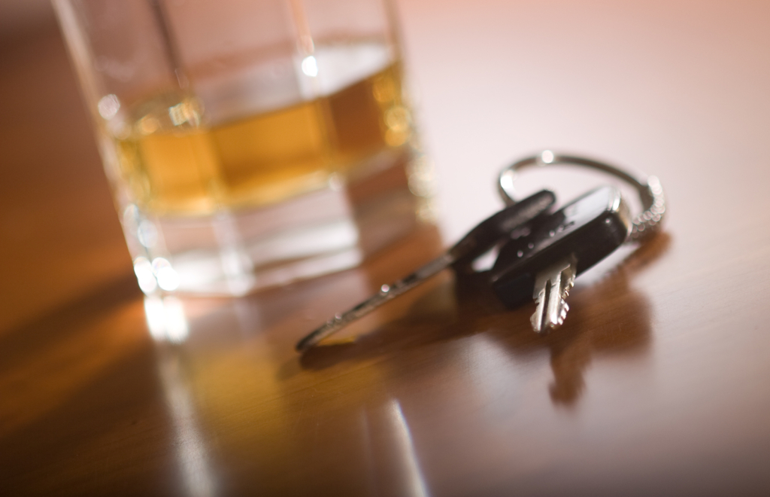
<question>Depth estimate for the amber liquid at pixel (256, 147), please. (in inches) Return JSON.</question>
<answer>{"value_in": 11.2}</answer>
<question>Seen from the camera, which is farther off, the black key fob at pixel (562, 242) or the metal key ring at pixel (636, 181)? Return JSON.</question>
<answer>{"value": "metal key ring"}</answer>
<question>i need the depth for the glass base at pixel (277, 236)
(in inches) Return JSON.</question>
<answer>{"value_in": 11.3}</answer>
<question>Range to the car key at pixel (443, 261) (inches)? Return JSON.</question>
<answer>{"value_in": 9.7}</answer>
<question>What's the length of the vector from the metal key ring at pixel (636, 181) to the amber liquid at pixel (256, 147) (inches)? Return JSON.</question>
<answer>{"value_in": 3.5}</answer>
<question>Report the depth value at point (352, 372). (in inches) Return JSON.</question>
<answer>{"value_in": 9.3}</answer>
